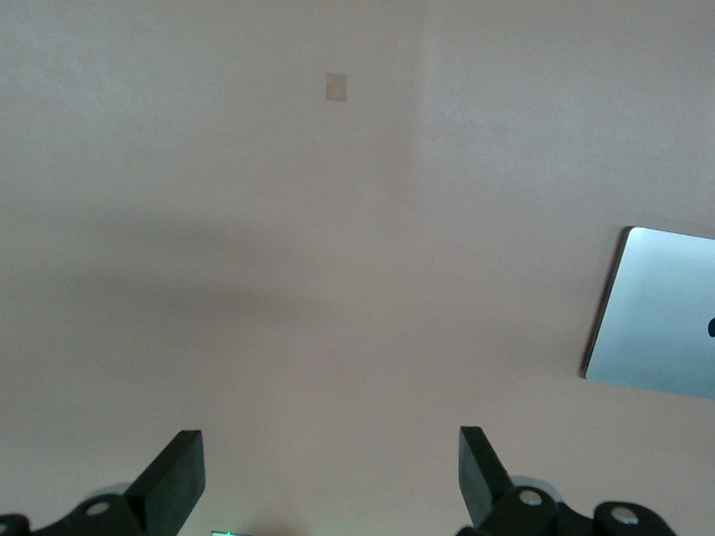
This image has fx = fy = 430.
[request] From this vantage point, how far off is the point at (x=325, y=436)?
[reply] 0.598 m, roughly.
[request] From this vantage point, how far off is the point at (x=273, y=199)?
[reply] 0.522 m, roughly.
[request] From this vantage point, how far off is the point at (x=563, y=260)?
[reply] 0.542 m, roughly.
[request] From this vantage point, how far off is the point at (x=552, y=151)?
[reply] 0.511 m, roughly.
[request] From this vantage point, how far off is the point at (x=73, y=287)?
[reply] 0.546 m, roughly.
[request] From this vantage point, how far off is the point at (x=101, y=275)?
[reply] 0.543 m, roughly.
